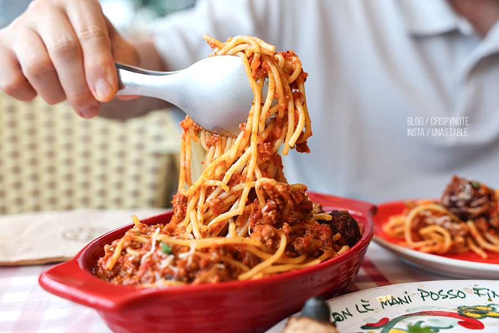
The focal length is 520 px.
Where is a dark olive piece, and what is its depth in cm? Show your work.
Location: (316, 309)
Edges: (305, 303), (329, 316)
Apparent size = √((329 - 305)² + (316 - 303)²) = 27 px
Physical size ≈ 1.8 cm
Depth = focal length × physical size / apparent size = 520 × 1.8 / 27 = 34.7 cm
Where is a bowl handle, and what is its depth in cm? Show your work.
Location: (83, 286)
Edges: (41, 273), (126, 299)
Apparent size = √((126 - 41)² + (299 - 273)²) = 89 px
Physical size ≈ 6.0 cm
Depth = focal length × physical size / apparent size = 520 × 6.0 / 89 = 35.1 cm
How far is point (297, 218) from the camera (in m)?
0.471
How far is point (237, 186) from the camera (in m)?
0.469
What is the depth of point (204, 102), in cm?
46.3
